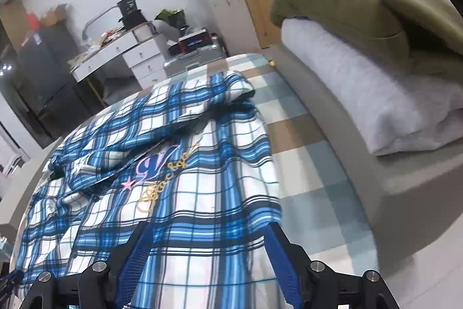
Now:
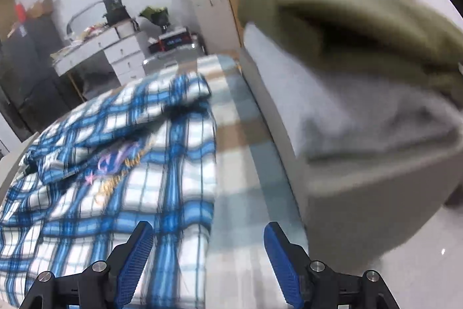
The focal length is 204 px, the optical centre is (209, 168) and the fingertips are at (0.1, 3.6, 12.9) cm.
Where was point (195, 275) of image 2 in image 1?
[273, 286]
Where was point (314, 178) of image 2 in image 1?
[388, 176]
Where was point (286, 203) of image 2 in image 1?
[352, 203]
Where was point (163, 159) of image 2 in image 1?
[214, 160]
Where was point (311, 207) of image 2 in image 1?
[383, 206]
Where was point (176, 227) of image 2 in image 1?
[242, 234]
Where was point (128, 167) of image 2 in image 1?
[173, 170]
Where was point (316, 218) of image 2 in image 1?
[387, 218]
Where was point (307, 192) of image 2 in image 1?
[382, 191]
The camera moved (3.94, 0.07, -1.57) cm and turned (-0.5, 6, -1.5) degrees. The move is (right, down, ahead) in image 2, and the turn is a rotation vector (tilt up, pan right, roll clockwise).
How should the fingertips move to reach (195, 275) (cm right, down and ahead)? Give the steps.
Same point in image 1: (273, 286)
Lens distortion: too large to triangulate
Depth by eye ≈ 14.8 cm
Right of the camera ≈ -1.1 cm
Down from the camera ≈ 8.5 cm
From the fingertips = (right, down, depth) − fingertips = (-1.1, 8.5, 14.8) − (0.1, 3.6, 12.9) = (-1.2, 4.9, 1.9) cm
Would the fingertips close on that exact spot? no
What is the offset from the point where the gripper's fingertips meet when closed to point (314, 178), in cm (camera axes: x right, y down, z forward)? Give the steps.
Same point in image 1: (388, 176)
Lens distortion: too large to triangulate
Depth by eye ≈ 13.4 cm
Right of the camera ≈ 7.6 cm
Down from the camera ≈ 0.7 cm
From the fingertips = (right, down, depth) − fingertips = (7.6, 0.7, 13.4) − (0.1, 3.6, 12.9) = (7.5, -2.9, 0.5) cm
Would the fingertips close on that exact spot? no
